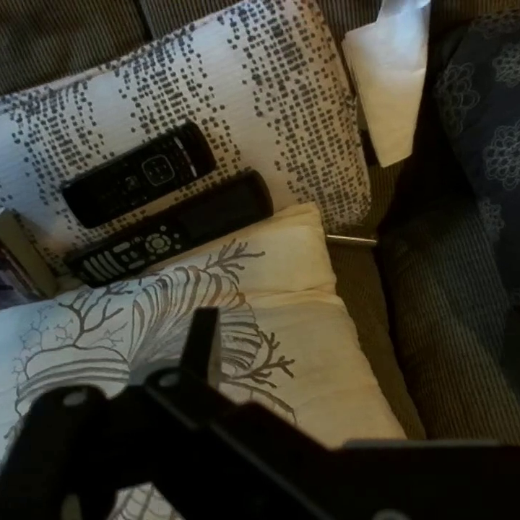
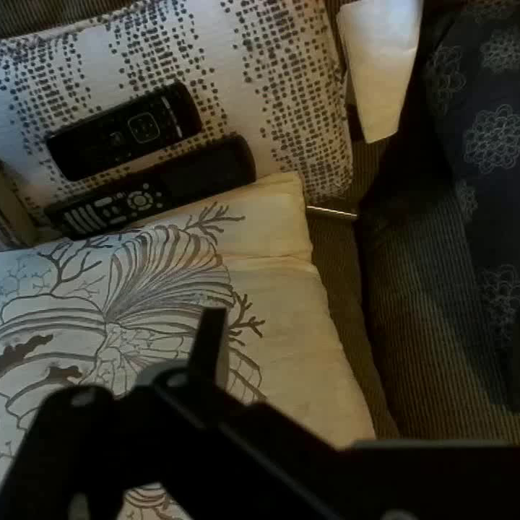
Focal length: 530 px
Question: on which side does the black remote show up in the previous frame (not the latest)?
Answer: left

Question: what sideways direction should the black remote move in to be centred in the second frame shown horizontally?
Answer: right

